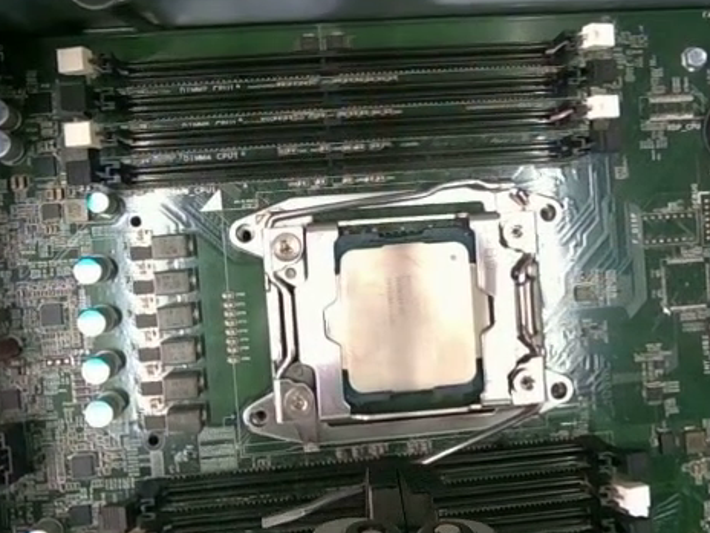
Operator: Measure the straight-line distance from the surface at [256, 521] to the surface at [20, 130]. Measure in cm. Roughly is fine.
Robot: 14 cm
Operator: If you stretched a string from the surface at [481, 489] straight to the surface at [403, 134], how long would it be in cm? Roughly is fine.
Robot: 11 cm
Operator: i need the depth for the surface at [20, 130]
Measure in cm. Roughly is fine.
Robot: 18 cm
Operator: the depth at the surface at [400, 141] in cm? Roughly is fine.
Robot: 18 cm
